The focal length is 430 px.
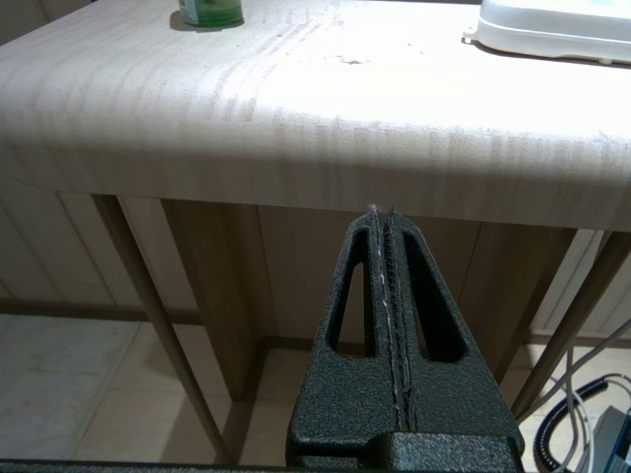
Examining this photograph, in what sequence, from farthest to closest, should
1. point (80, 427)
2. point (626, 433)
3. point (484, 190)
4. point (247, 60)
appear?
point (80, 427)
point (626, 433)
point (247, 60)
point (484, 190)

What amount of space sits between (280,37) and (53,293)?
96.5 cm

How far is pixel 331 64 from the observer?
26.9 cm

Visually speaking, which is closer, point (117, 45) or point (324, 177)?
point (324, 177)

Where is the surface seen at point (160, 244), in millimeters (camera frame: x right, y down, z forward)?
(-301, 15, 858)

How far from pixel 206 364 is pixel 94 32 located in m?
0.767

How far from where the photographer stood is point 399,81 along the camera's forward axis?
0.807 ft

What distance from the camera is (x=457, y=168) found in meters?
0.229

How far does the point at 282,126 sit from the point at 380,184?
6.3 centimetres

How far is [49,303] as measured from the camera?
1054 millimetres

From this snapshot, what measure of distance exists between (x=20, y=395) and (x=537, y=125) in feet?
3.546

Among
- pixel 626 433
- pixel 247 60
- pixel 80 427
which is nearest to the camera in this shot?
pixel 247 60

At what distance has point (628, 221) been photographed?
0.767 ft

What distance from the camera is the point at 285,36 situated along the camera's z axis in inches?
12.28

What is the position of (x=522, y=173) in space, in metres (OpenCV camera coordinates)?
(0.113, -0.035, 0.226)

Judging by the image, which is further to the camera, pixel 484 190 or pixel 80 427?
pixel 80 427

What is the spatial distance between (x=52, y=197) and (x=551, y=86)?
861 millimetres

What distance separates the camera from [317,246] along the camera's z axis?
761mm

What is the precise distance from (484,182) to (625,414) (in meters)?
0.803

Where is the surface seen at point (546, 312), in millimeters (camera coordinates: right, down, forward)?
(494, 162, 874)

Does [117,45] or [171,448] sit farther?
[171,448]

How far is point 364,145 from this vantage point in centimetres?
23.2

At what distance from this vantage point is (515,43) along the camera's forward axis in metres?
0.258
